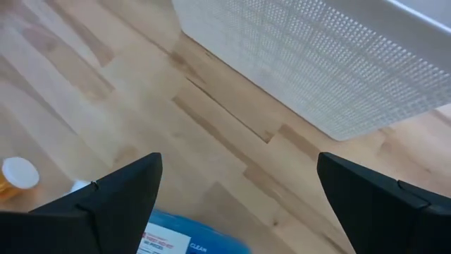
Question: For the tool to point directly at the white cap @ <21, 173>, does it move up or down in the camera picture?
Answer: down

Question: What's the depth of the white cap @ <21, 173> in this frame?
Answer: 29.0 cm

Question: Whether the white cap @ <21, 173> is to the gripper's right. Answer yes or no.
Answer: no

